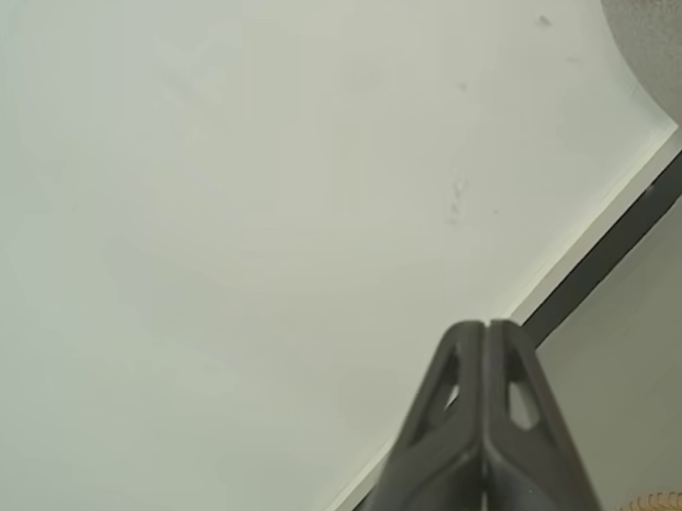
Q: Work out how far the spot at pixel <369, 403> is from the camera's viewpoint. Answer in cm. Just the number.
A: 83
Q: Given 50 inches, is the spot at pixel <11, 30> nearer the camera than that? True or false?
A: true
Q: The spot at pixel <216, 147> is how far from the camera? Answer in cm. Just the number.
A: 67
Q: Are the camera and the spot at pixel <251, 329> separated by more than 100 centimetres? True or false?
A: false
